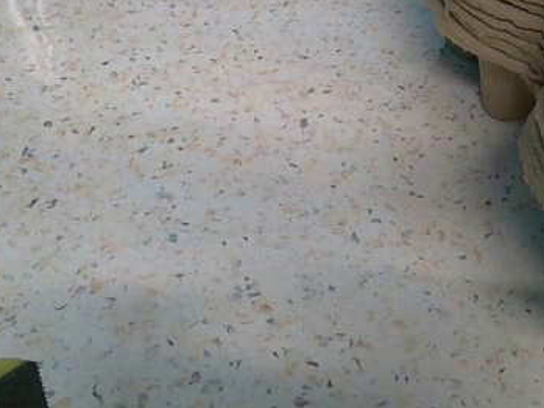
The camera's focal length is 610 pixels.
Input: camera to the spot at pixel column 498, row 391 distance pls
Reply in plain English.
Output: In this image, the depth of the spot at pixel column 498, row 391 is roughly 0.166 m.
Input: Which is farther out, the spot at pixel column 25, row 209 or the spot at pixel column 343, row 320? Reply in plain English.
Output: Seen from the camera, of the spot at pixel column 25, row 209 and the spot at pixel column 343, row 320 the further one is the spot at pixel column 25, row 209.
Input: What is the depth value of the spot at pixel column 446, row 371? Reply in plain English.
Output: The depth of the spot at pixel column 446, row 371 is 0.171 m.
Input: Measure the straight-line distance from the spot at pixel column 343, row 320 to the spot at pixel column 270, row 162. Reply in plain English.
Output: A straight line from the spot at pixel column 343, row 320 to the spot at pixel column 270, row 162 would be 0.069 m long.
Input: Please compare the spot at pixel column 270, row 162 and the spot at pixel column 97, row 334 and say which is nearer to the camera. Reply in plain English.
Output: Of the spot at pixel column 97, row 334 and the spot at pixel column 270, row 162, the one nearer the lens is the spot at pixel column 97, row 334.
